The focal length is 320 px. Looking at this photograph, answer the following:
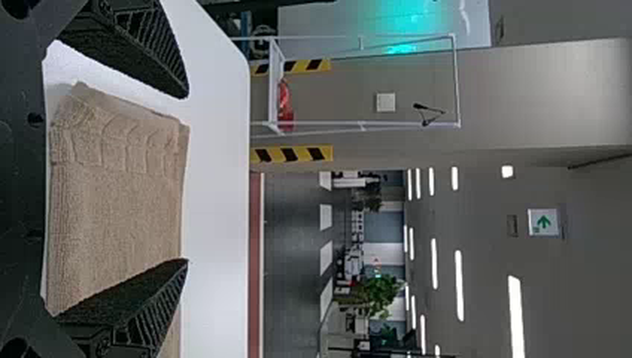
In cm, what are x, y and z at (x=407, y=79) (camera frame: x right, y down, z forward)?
(61.0, -65.2, 214.6)

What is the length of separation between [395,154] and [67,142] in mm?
2025

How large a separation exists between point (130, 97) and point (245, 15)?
224.1 cm

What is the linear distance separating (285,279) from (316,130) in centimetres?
245.4

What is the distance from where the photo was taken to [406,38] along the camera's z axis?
7.086ft

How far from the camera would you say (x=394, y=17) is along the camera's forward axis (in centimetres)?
228.0

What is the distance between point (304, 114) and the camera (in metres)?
2.250

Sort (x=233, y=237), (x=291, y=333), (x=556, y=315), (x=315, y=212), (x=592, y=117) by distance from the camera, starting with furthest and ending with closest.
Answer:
1. (x=315, y=212)
2. (x=291, y=333)
3. (x=556, y=315)
4. (x=592, y=117)
5. (x=233, y=237)

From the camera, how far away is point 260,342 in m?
3.077

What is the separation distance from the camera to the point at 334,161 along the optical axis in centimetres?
236.9

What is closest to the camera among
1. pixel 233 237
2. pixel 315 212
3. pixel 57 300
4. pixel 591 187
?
pixel 57 300

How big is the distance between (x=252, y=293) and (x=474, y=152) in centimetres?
220.9

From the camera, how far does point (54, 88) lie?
0.266m

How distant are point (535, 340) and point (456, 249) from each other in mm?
2978

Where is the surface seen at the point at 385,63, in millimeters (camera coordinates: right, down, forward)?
(469, -776, 2186)

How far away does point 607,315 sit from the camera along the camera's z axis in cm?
225.1

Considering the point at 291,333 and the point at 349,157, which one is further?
the point at 291,333

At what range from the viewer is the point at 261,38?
1.958 metres

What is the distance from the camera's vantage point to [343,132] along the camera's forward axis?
2047 millimetres

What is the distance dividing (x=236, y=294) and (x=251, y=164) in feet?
6.246

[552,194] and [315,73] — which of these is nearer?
[315,73]

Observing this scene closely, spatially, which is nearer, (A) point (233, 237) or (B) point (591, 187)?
(A) point (233, 237)

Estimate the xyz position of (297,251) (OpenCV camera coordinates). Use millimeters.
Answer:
(-272, 1069, 4691)
